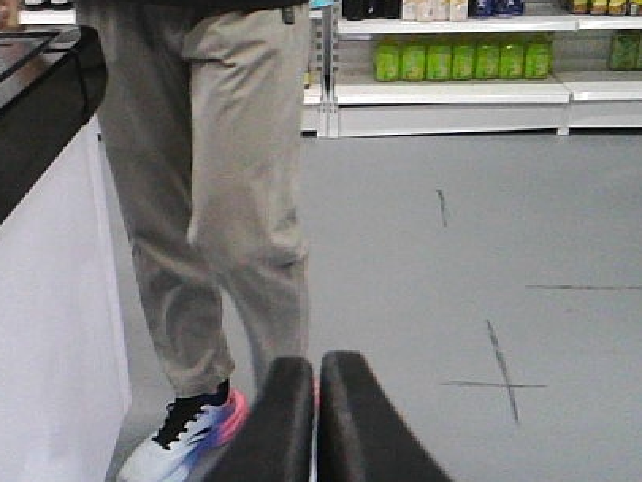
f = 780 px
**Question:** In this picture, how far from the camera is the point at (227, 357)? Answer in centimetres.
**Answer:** I'd say 137.9 centimetres.

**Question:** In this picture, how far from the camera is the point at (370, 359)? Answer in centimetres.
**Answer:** I'd say 172.7 centimetres.

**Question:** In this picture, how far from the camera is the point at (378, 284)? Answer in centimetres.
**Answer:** I'd say 201.7 centimetres.

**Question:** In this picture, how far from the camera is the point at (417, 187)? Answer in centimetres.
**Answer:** I'd say 258.2 centimetres.

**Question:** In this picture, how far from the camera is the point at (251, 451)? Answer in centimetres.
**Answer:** I'd say 9.0 centimetres.

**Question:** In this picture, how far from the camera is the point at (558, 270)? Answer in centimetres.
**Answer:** I'd say 207.6 centimetres.

